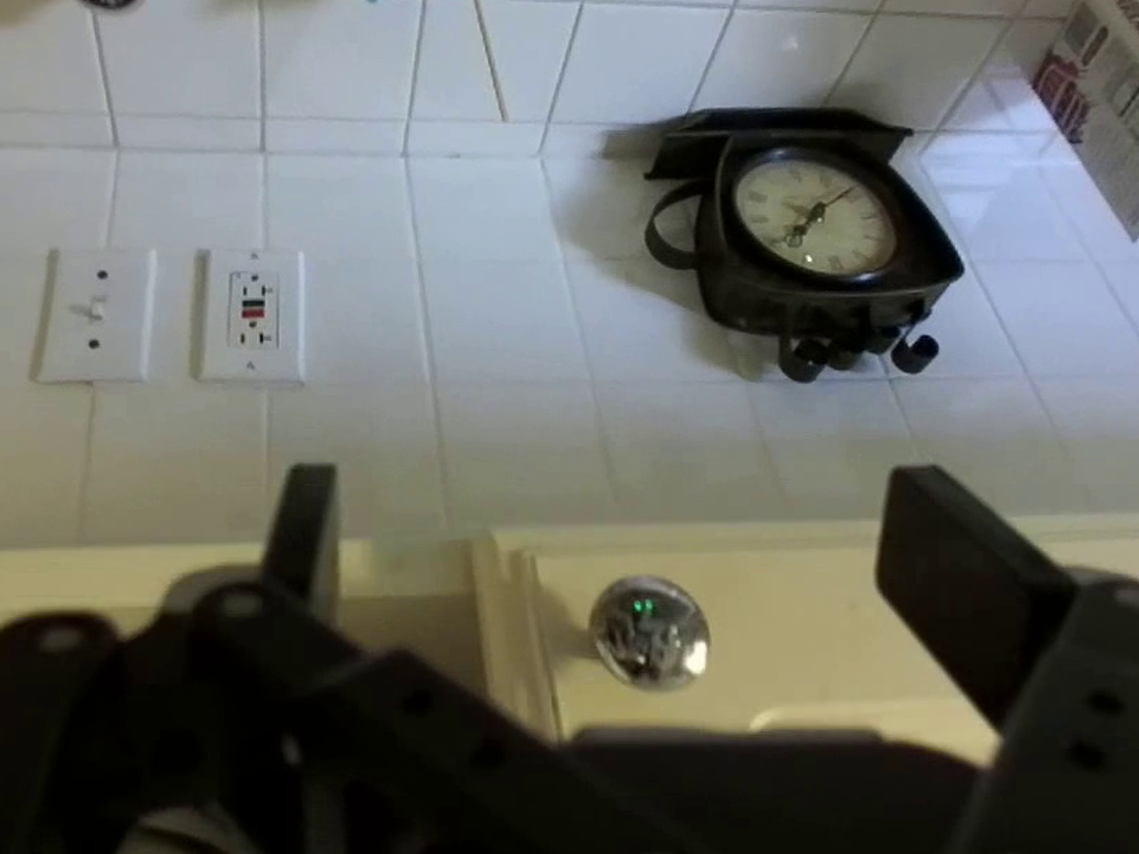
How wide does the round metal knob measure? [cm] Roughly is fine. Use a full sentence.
The breadth of the round metal knob is about 3 centimeters.
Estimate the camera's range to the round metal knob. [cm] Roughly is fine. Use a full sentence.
The round metal knob sits 25 centimeters from the camera.
